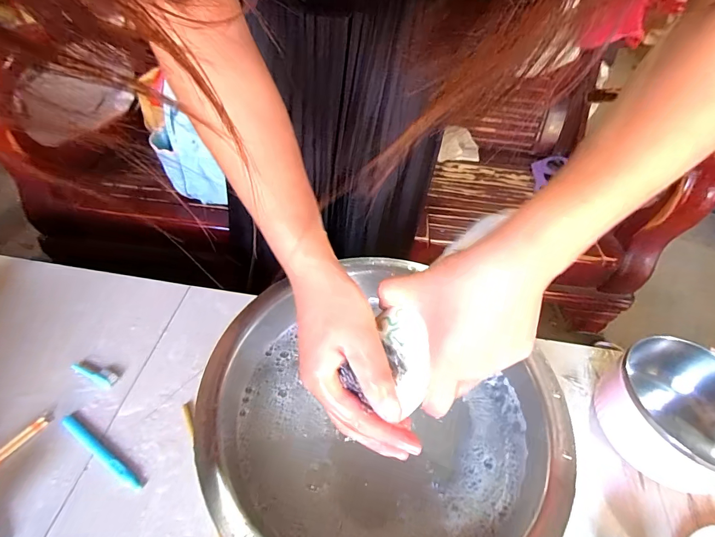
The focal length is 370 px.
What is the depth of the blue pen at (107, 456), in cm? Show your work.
Opposite edges: (63, 417), (139, 488)
True size parallel to the image plane ≈ 10.7 cm
Size in the image = √((139 − 63)² + (488 − 417)²) = 104 px
Distance from the camera = focal length × true size ÷ size in the image = 370 × 10.7 ÷ 104 = 38.1 cm
